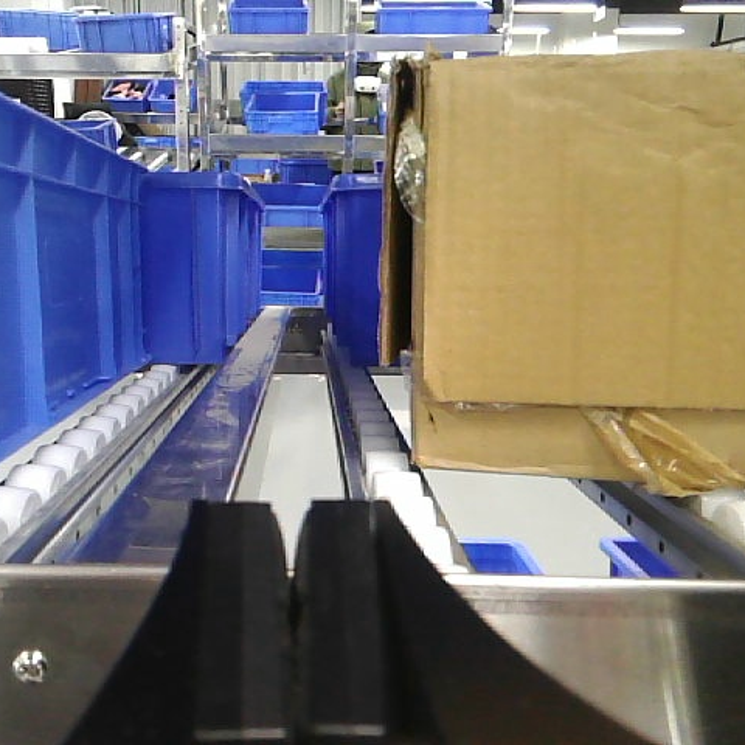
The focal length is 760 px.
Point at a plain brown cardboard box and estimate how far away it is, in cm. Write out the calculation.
Location: (585, 249)
Edges: (583, 56), (583, 477)
Apparent size = 477 - 56 = 421 px
True size ~ 18.7 cm
Distance = focal length * true size / apparent size = 760 * 18.7 / 421 = 33.8 cm
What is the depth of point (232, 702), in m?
0.071
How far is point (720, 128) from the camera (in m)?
0.327
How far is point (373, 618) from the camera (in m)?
0.085
